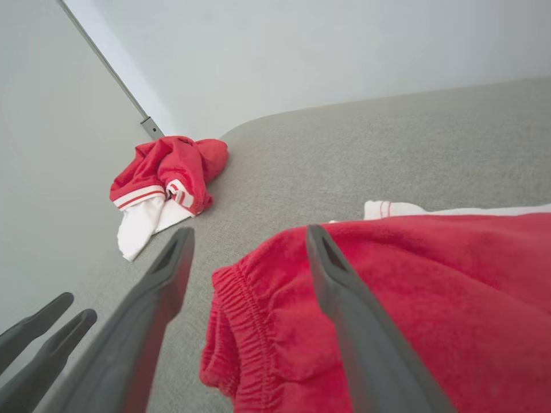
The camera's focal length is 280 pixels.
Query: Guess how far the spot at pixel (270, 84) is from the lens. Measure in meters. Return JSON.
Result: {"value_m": 0.68}
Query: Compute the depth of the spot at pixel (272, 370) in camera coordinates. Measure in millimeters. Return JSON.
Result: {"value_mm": 121}
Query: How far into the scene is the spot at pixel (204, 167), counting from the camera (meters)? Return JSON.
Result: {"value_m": 0.37}
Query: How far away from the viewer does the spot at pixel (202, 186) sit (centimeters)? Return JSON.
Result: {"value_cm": 32}
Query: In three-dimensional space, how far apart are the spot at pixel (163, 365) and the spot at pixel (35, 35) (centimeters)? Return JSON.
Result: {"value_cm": 101}
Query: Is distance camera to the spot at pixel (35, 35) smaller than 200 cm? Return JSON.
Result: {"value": true}
